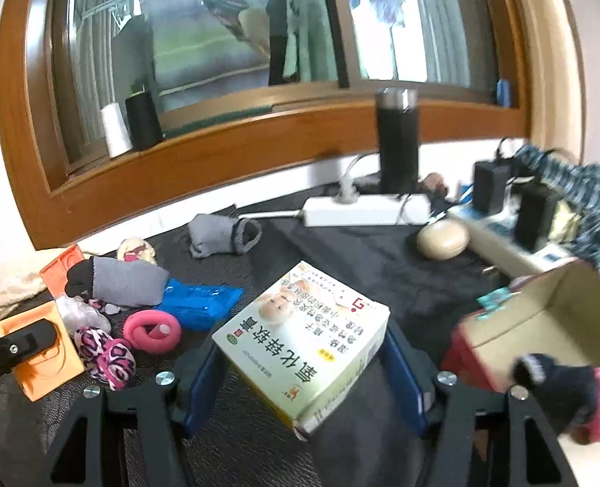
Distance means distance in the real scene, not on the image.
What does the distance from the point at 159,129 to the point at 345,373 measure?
0.497 m

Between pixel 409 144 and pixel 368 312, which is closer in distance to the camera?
pixel 368 312

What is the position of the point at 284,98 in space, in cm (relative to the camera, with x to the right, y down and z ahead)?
(-3.6, -33.2, 55.6)

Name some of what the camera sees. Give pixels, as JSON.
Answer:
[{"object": "pink ring", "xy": [152, 331]}, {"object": "cardboard container", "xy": [575, 307]}]

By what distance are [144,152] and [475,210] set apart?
0.536 metres

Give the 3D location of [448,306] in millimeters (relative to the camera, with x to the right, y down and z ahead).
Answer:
(139, 58, 223)

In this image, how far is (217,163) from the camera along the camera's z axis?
0.474m

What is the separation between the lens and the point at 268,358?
83 mm

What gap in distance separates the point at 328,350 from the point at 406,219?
0.321m

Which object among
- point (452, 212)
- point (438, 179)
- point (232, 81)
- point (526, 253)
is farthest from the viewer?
point (232, 81)

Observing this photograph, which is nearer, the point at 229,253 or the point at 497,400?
the point at 497,400

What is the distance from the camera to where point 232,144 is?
18.40 inches

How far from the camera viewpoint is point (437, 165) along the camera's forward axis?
65.4 cm

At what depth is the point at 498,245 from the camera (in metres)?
0.244

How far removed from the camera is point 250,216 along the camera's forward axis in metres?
0.445

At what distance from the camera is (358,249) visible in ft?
1.079

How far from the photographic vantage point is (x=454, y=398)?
0.060 m

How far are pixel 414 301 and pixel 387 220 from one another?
0.527 ft
